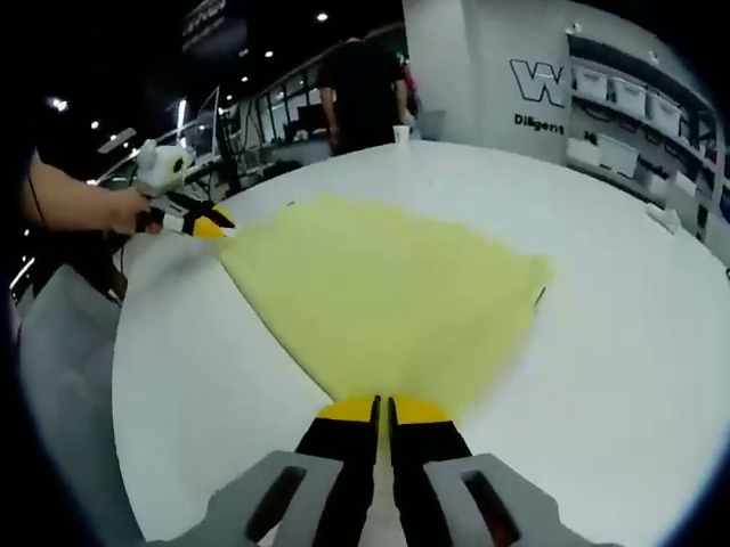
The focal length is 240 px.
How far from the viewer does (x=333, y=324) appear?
0.172 meters

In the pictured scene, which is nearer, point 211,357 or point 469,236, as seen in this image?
point 211,357

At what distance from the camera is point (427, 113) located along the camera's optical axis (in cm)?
201.8

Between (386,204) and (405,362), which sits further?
(386,204)

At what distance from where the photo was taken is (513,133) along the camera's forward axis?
5.906 ft

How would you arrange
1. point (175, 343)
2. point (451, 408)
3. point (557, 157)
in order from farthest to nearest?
1. point (557, 157)
2. point (175, 343)
3. point (451, 408)

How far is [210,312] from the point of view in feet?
0.643

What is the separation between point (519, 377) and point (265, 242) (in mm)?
308

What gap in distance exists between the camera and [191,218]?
0.798 ft

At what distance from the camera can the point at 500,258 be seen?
0.208m

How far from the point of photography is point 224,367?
146 millimetres

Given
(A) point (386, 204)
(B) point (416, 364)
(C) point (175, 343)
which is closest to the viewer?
(B) point (416, 364)

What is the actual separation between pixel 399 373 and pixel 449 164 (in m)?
0.556

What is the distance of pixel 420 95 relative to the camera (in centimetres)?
195.5

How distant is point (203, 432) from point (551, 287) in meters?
0.293

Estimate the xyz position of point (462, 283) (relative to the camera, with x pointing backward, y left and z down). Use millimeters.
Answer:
(-187, -68, -1)

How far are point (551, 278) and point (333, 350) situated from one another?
0.199m

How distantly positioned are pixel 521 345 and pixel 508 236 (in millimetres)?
154

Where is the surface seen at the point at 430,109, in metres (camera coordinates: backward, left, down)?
(-2.006, -0.546, -1.825)

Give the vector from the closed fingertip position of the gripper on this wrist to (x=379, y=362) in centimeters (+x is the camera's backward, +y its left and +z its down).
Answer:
(-1.5, 1.1, -0.7)

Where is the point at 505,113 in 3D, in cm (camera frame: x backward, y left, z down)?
(-171.7, -127.7, -171.5)

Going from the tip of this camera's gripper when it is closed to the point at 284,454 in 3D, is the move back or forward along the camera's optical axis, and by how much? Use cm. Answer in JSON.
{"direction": "back", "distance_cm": 7.2}

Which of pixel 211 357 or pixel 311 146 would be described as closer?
pixel 211 357

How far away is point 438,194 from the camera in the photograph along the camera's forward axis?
359 mm

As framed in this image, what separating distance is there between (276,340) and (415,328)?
0.333 feet

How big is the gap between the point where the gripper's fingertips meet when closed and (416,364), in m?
0.018

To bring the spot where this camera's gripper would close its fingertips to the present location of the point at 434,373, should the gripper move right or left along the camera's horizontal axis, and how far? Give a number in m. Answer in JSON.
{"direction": "right", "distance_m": 0.021}
